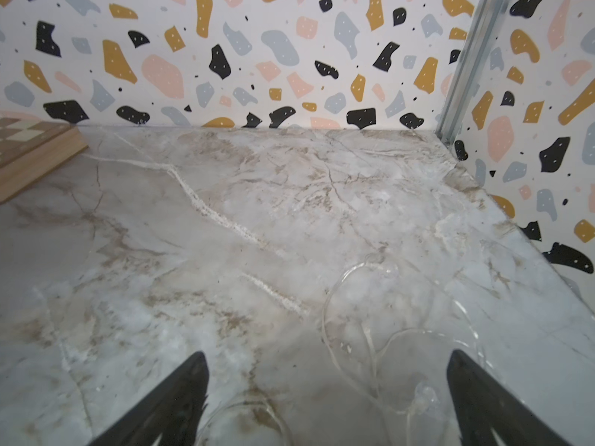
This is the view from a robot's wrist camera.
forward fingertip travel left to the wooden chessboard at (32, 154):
21.6 centimetres
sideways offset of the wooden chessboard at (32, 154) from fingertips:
33.3 centimetres left
